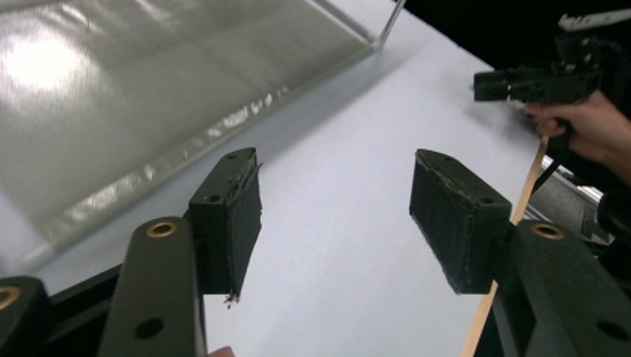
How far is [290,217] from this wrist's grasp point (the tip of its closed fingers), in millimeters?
180

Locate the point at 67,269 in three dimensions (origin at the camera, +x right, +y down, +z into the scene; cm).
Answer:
(-16.3, 6.0, 21.0)

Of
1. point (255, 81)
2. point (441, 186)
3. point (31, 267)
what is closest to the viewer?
point (441, 186)

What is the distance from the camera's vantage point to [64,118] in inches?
10.54

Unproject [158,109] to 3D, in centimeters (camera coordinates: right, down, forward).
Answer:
(-14.7, -6.5, 30.0)

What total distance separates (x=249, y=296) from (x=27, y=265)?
0.142m

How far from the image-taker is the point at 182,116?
304 millimetres

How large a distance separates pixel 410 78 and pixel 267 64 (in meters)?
0.207

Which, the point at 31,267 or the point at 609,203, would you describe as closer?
the point at 31,267

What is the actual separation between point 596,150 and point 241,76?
1.500 ft

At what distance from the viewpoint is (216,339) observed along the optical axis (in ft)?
0.703

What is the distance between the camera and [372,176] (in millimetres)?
336

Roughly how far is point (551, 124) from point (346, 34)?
30.5cm

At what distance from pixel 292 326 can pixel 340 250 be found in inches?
2.91

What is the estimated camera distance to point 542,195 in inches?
56.74

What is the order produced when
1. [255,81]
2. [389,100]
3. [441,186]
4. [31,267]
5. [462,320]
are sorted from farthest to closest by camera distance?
[389,100], [255,81], [462,320], [31,267], [441,186]

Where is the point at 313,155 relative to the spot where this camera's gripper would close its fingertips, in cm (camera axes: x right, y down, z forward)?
(-0.7, -1.9, 22.0)

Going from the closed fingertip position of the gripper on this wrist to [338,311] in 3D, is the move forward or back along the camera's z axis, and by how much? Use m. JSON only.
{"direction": "forward", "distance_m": 0.142}

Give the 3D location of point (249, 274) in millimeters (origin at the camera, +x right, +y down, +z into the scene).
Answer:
(-50, 72, 245)

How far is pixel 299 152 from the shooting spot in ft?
1.066

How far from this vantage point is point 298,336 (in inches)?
9.08

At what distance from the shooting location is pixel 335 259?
10.71 inches

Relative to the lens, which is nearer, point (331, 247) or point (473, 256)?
point (473, 256)

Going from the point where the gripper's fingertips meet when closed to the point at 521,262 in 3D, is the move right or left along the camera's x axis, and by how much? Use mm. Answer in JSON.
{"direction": "right", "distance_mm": 38}

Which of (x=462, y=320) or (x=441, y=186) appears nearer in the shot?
(x=441, y=186)

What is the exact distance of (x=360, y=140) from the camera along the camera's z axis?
0.359 meters

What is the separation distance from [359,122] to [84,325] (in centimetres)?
33.9
